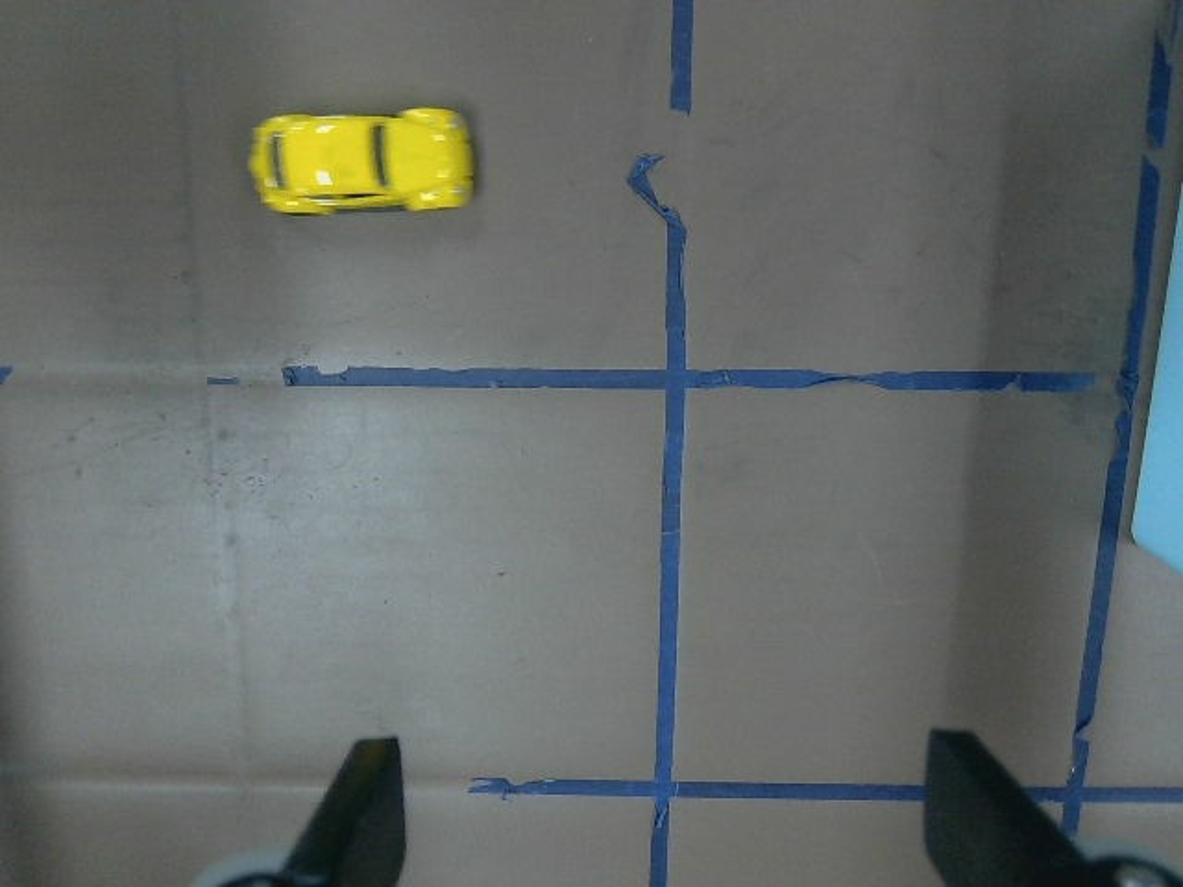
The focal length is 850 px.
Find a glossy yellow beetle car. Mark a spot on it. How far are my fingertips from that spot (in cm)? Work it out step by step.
Where the fingertips would meet: at (660, 758), depth ≈ 16.0 cm
Glossy yellow beetle car: at (315, 165), depth ≈ 41.8 cm
Ahead = object depth - fingertip depth = 41.8 - 16.0 = 25.8 cm
Right of the fingertips ≈ -15.2 cm
Down from the fingertips ≈ -19.4 cm
Total distance = √(ahead² + right² + down²) = √(25.8² + (-15.2)² + (-19.4)²) = 35.7 cm
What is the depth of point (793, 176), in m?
0.435
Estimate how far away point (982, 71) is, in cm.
42.2
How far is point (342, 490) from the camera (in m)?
0.472
